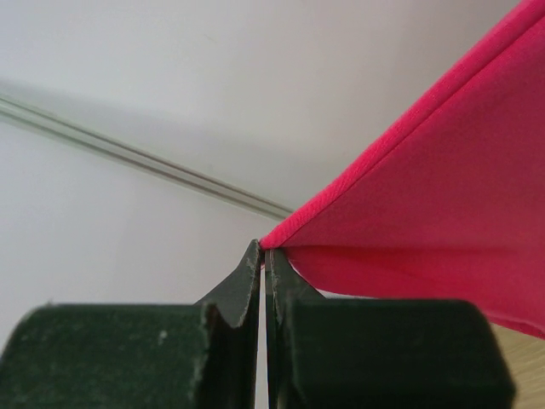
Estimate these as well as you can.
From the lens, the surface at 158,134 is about 63.1 centimeters away.
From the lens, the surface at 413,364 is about 3.1 centimeters away.
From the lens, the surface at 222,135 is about 65.6 centimeters away.
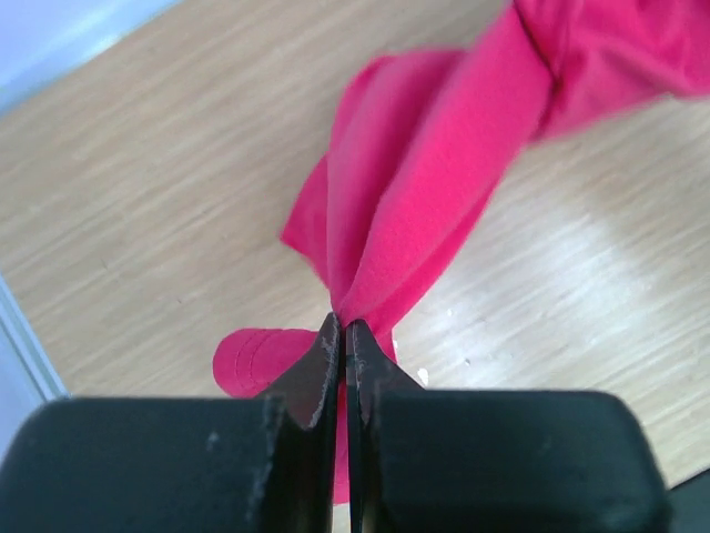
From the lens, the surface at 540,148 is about 43.9 centimeters away.
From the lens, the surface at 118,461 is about 3.1 centimeters away.
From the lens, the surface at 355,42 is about 44.9 centimeters away.
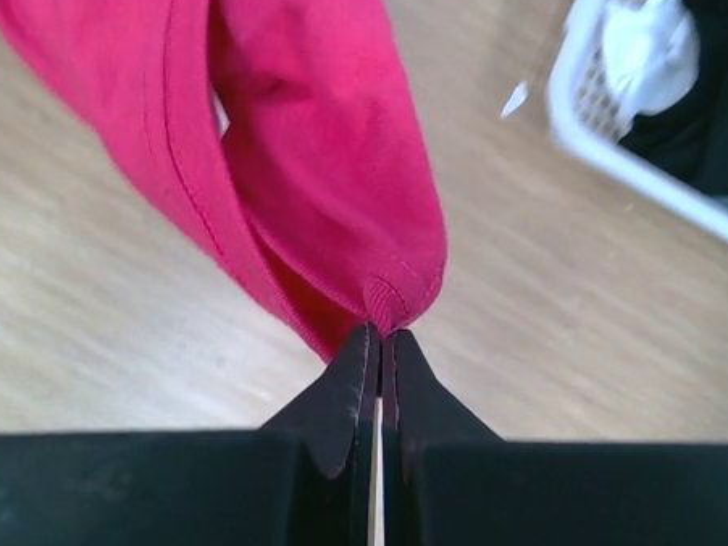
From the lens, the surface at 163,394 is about 41.4 centimeters away.
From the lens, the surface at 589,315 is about 45.4 centimeters away.
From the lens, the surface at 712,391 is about 46.4 centimeters away.
